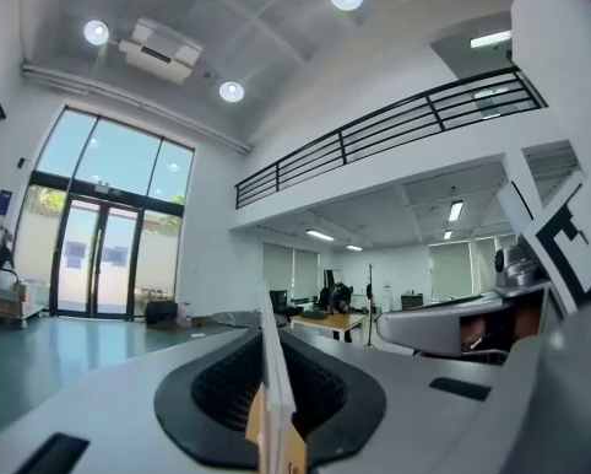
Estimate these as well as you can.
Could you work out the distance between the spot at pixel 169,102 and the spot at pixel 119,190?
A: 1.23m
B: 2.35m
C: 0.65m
B: 2.35m

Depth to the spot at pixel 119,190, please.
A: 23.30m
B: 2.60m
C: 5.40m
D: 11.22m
B: 2.60m

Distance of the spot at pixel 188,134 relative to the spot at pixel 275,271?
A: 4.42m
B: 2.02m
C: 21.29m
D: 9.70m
A: 4.42m

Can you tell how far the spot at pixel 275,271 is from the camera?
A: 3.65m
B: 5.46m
B: 5.46m

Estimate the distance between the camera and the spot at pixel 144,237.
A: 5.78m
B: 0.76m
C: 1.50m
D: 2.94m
D: 2.94m

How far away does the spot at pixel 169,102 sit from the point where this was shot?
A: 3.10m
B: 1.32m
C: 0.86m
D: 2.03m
A: 3.10m

